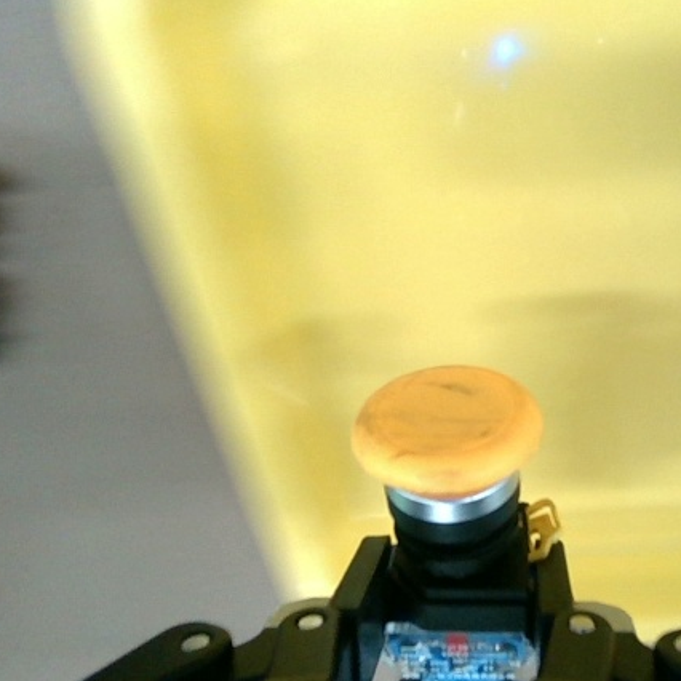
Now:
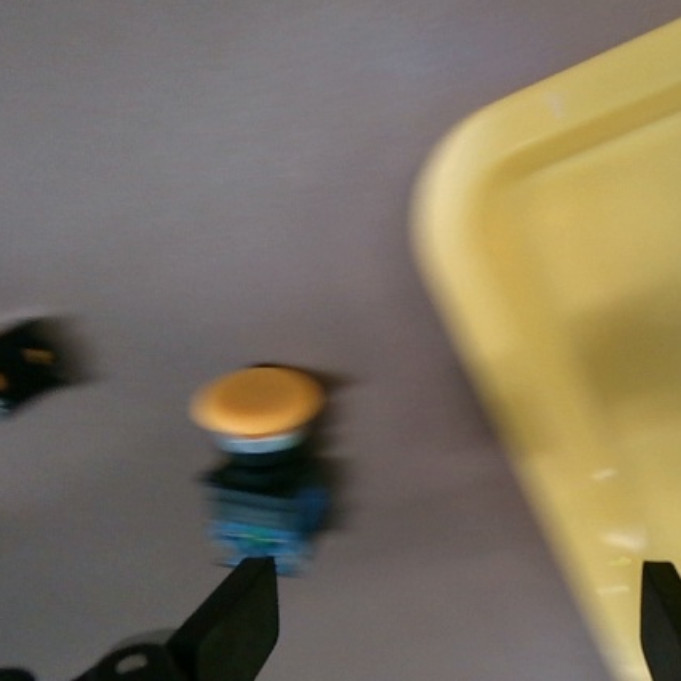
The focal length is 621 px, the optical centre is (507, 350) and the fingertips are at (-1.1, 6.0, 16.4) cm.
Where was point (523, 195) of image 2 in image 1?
[241, 5]
